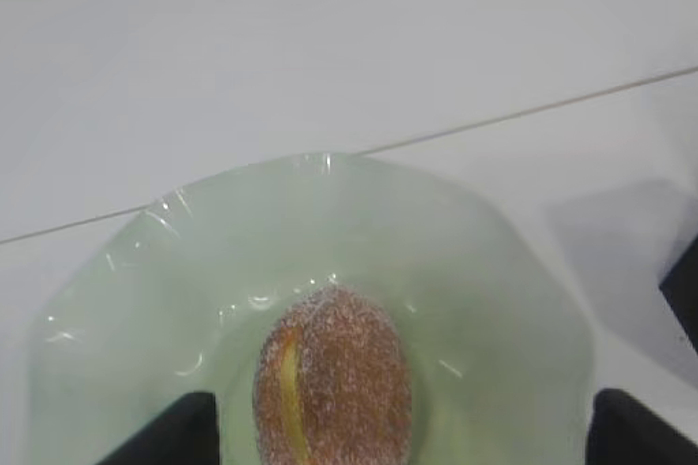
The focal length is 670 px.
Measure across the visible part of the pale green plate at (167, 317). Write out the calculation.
Physical size ≈ 21.1 cm
Edge pixels: (30, 382), (588, 382)
Apparent size = 588 - 30 = 558 px
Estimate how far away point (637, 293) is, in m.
0.340
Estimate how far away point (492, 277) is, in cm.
29.4
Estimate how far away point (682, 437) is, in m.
0.097
